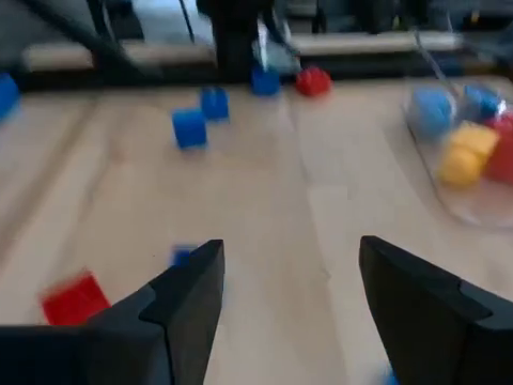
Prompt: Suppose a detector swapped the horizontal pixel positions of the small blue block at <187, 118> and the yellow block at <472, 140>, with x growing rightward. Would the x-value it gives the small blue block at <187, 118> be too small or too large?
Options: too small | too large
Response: too large

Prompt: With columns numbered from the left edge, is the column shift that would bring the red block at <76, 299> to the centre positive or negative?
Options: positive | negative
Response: positive

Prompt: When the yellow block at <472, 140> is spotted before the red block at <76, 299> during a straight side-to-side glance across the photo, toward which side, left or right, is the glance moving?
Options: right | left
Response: left

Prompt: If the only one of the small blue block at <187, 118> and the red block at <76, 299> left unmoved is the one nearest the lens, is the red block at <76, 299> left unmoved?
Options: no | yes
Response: yes

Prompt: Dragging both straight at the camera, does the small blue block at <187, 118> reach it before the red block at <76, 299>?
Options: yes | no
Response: no

